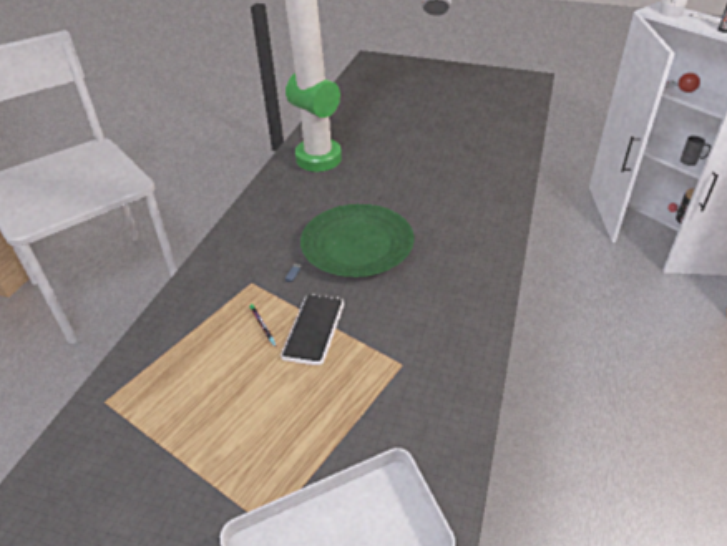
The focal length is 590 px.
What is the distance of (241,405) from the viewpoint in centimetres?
95.8

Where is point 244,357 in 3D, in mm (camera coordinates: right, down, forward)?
(-199, 141, 1027)

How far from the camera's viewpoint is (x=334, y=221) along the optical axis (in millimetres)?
1276

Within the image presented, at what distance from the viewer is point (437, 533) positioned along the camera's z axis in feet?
2.62

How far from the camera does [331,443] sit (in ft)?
2.96

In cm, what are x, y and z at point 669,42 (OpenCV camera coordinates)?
(121.7, -91.6, 220.3)

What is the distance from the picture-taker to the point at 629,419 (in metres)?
1.77

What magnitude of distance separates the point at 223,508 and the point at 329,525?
5.84 inches

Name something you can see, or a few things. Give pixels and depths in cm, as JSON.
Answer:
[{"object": "phone", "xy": [312, 331], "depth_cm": 105.3}, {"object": "plate", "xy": [357, 239], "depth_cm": 123.8}]

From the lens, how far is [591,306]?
2.10 m

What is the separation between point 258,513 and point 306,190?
2.521ft

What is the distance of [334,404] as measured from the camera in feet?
3.12

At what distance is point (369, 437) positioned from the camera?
2.979 feet
